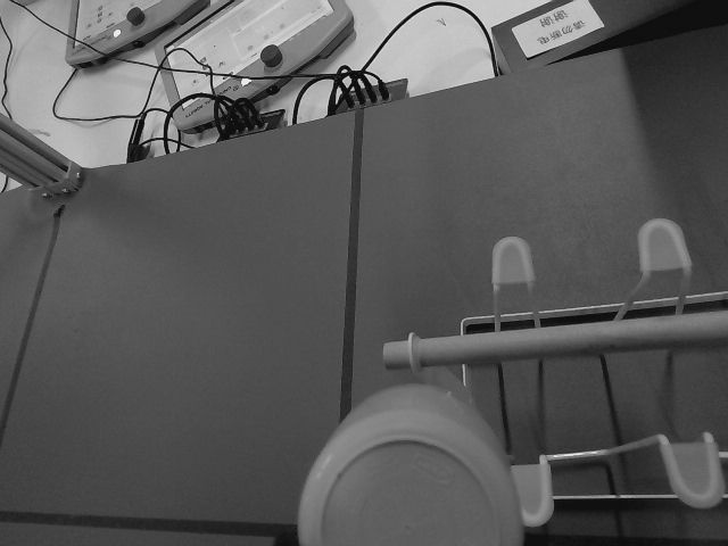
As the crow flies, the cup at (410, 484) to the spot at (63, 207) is 643 mm.
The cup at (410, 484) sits 171 mm from the camera.
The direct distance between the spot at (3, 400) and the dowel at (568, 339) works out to 604 mm.
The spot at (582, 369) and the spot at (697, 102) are 240 mm apart.
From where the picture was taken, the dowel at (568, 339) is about 223 mm away.
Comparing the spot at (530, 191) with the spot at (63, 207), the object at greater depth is the spot at (63, 207).
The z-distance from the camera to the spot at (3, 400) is 571 mm.
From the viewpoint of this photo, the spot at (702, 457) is 181 mm away.
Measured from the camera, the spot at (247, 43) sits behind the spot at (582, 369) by 394 mm.
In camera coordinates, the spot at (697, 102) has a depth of 423 mm.
